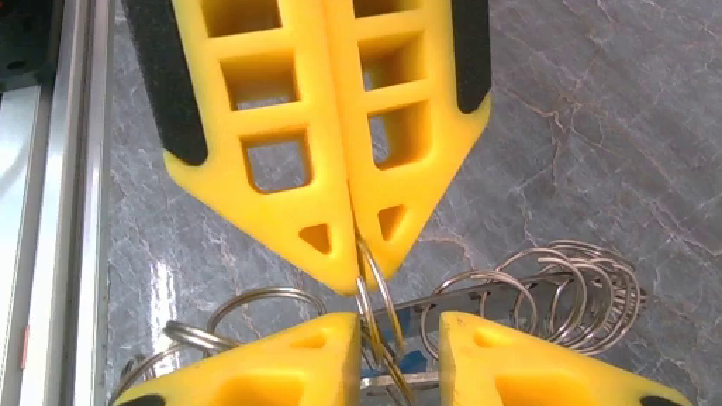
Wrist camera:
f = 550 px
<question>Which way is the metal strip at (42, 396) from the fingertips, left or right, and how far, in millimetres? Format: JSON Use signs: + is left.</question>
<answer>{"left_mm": 151}</answer>
